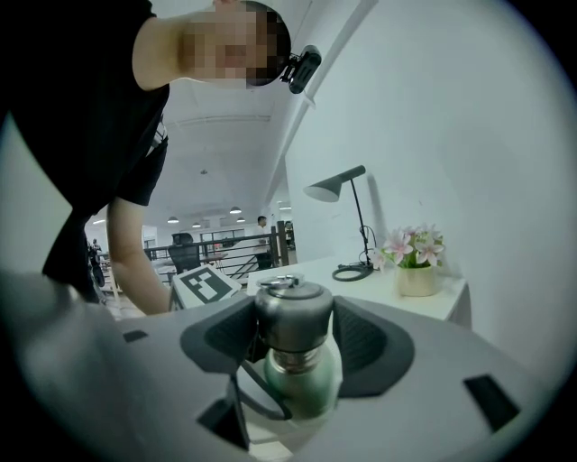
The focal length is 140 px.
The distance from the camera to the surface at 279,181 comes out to 121.1 inches.
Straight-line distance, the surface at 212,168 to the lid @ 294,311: 180.8 inches.
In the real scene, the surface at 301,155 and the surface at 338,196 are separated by 41.9 inches, point to point.
